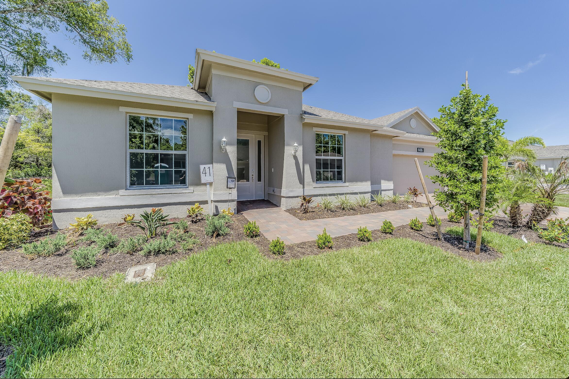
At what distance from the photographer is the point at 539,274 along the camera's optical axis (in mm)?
3307

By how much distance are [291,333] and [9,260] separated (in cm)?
553

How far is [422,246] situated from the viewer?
4.45m

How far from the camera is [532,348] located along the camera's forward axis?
1.95 meters

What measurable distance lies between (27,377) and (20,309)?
47.4 inches

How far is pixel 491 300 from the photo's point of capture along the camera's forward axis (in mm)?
2631

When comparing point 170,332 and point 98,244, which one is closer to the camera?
point 170,332

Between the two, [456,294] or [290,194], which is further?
[290,194]

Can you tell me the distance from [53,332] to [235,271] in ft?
6.62

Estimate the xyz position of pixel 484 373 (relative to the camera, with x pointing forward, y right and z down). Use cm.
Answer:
(170, 174, 160)

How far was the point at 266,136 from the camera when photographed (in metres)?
9.94

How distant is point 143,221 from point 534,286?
840 cm

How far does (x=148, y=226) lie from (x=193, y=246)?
1.41 metres

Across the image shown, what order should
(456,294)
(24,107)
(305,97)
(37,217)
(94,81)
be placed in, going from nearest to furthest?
1. (456,294)
2. (37,217)
3. (94,81)
4. (305,97)
5. (24,107)

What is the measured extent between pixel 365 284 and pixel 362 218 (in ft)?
15.6

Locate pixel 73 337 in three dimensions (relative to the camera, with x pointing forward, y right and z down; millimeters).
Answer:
(2012, -2162, 1517)

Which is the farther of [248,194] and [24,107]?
[24,107]

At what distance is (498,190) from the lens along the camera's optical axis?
423cm

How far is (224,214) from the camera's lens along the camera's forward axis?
657cm

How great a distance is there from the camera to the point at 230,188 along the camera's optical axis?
721 centimetres

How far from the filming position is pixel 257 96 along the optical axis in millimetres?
7609

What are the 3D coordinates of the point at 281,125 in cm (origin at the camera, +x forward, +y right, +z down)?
(832, -11, -272)

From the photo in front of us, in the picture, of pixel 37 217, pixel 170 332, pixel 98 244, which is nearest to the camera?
pixel 170 332
